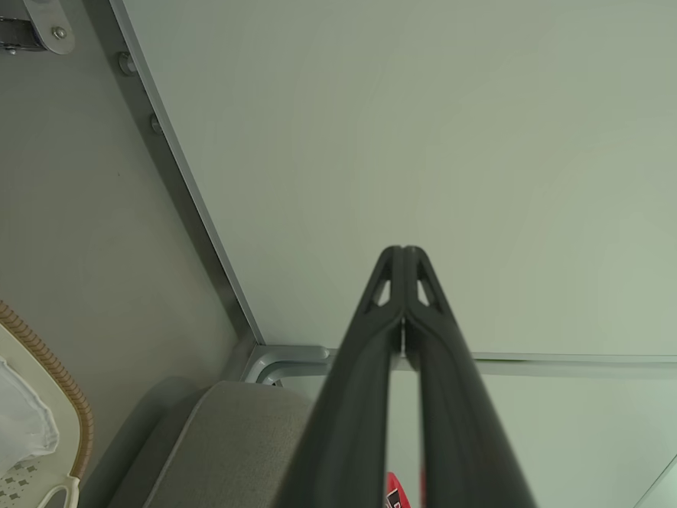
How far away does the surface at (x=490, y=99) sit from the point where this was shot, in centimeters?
I'd say 49.7 cm.

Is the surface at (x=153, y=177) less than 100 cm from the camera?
Yes

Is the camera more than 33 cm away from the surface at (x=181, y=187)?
Yes

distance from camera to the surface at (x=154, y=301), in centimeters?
It's about 72.2 cm away.

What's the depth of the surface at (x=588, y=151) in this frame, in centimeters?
50.5 cm from the camera.

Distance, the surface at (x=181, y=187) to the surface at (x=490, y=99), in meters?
It comes to 0.611 m.

